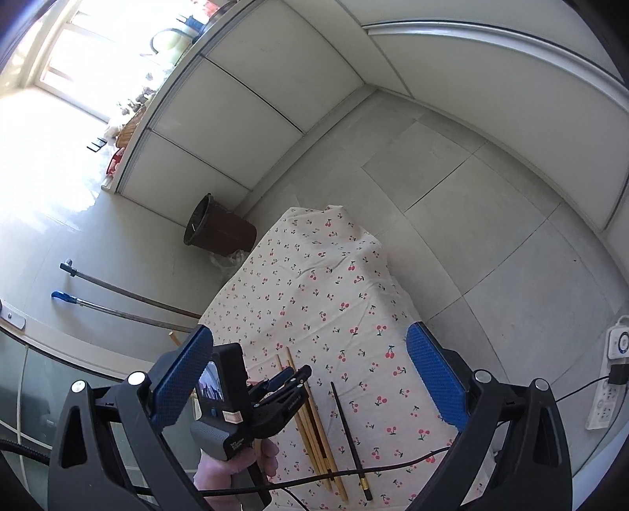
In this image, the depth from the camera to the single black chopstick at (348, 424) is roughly 278 millimeters.
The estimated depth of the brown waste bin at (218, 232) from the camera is 1017 millimeters.
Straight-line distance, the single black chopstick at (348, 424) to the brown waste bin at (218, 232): 938 millimeters.
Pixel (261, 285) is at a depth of 523 millimeters.
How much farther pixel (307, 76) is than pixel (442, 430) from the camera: 645 millimeters.
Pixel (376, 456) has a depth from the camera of 229 millimeters.
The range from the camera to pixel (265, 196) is 1275 millimeters.
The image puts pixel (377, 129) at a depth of 863 millimeters.
